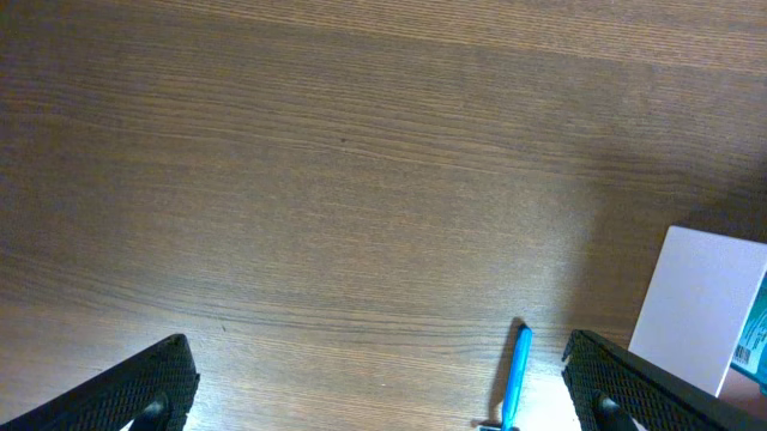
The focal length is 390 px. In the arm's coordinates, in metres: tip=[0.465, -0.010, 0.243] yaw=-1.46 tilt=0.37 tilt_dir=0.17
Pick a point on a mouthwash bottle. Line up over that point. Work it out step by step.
Mouthwash bottle: at (749, 358)
Where the gripper would land: (391, 228)
Error right in the picture ~ 0.240 m
Error up in the picture ~ -0.074 m
Picture right, in the arm's axes = (cos(yaw), sin(yaw)) = (cos(-1.46), sin(-1.46)) = (0.111, -0.994)
Picture up, in the arm's axes = (-sin(yaw), cos(yaw)) = (0.994, 0.111)
Move = error right * picture right + error up * picture up = 0.240 * (0.111, -0.994) + (-0.074) * (0.994, 0.111) = (-0.047, -0.247) m
Target = tip + move = (0.465, -0.010) + (-0.047, -0.247) = (0.418, -0.257) m
Length of the move = sqrt((-0.047)**2 + (-0.247)**2) = 0.251 m
Lined up already (within 0.02 m)? 0.251 >= 0.02, so no
